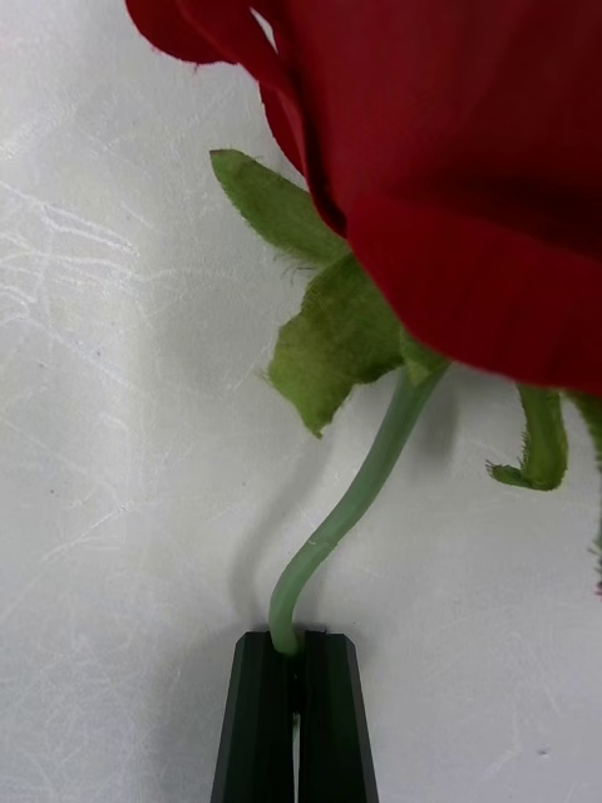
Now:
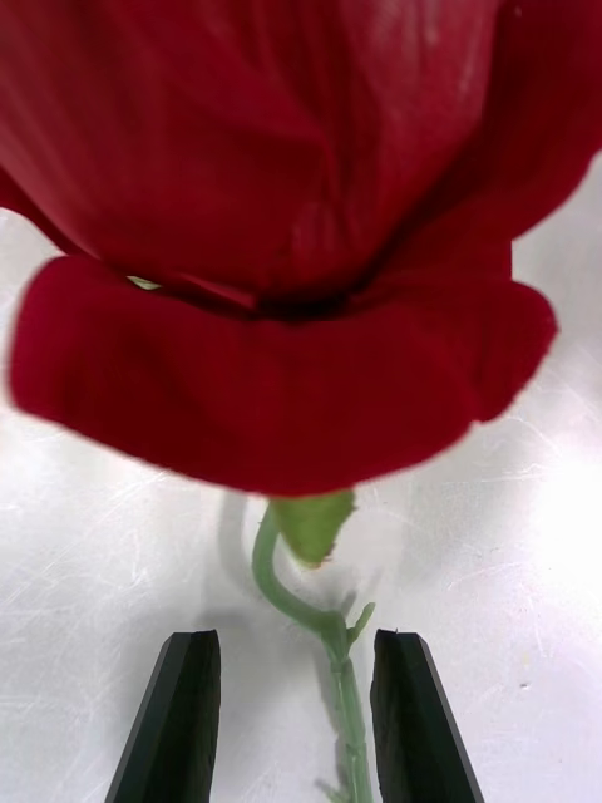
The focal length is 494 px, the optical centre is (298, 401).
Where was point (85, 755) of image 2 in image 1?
out of view
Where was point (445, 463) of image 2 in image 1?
[395, 500]
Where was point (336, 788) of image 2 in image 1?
out of view
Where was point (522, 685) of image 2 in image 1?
[539, 753]
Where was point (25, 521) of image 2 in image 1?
out of view
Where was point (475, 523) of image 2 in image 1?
[444, 566]
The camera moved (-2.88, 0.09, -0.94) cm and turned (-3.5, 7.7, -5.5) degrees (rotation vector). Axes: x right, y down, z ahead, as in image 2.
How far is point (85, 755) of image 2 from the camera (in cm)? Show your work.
Match in image 1: out of view, so can't triangulate
Depth by eye ≈ 11.5 cm
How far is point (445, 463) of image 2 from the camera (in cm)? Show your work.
Match in image 1: (395, 500)
Lens distortion: small
Without the rotation = (395, 500) rotated by (3.5, -7.7, 5.5) degrees = (319, 473)
Disparity in x = 319 - 445 = -126 px
Pixels from centre = 319 - 298 = 21 px
Depth = (focal length * move right - pixels from centre * move ahead) / disparity = (494 * (-2.88) - 21 * (-0.94)) / (-126) = (-1422.72 - (-19.74)) / (-126) = -1402.98 / (-126) = 11.1 cm
